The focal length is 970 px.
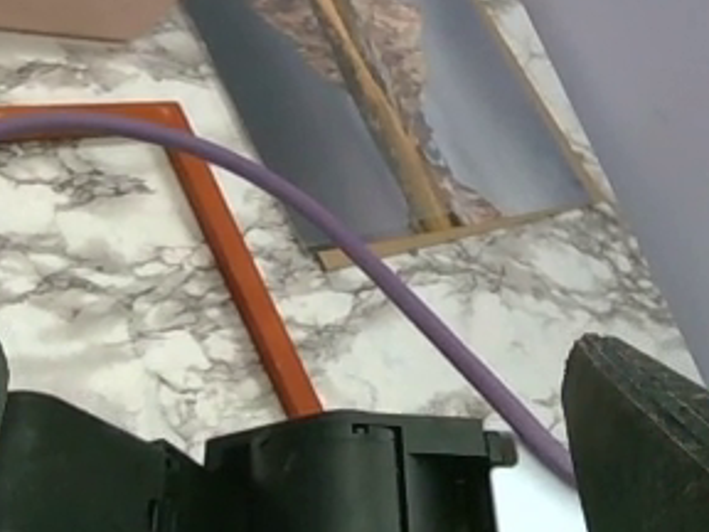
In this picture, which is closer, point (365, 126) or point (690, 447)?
point (690, 447)

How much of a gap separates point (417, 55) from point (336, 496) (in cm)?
71.1

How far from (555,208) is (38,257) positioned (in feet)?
1.725

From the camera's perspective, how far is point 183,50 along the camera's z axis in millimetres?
720

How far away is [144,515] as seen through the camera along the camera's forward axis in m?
0.240

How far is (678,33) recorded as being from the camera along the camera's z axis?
0.984 meters

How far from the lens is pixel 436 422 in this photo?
26.8 cm

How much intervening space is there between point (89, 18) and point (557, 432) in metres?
0.465

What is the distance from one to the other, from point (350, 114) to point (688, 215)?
15.17 inches

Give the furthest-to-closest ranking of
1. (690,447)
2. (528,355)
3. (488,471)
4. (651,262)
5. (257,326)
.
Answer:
(651,262)
(528,355)
(257,326)
(488,471)
(690,447)

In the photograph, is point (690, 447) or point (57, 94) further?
point (57, 94)

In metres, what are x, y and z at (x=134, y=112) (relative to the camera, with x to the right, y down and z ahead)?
(-0.148, -0.103, 0.640)

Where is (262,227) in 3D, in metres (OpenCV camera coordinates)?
(-0.065, -0.027, 0.678)

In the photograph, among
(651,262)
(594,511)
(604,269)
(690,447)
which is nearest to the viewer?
(690,447)

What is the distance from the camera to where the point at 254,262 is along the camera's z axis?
658mm

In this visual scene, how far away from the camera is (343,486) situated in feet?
0.819

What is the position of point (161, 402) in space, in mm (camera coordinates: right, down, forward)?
(-112, 79, 559)

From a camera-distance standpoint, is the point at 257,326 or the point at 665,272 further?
the point at 665,272

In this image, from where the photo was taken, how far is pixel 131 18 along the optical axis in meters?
0.652

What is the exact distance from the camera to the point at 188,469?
0.865 feet

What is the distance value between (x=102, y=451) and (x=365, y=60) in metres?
0.664

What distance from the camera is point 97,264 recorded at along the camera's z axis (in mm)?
579

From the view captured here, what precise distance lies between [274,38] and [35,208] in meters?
0.292
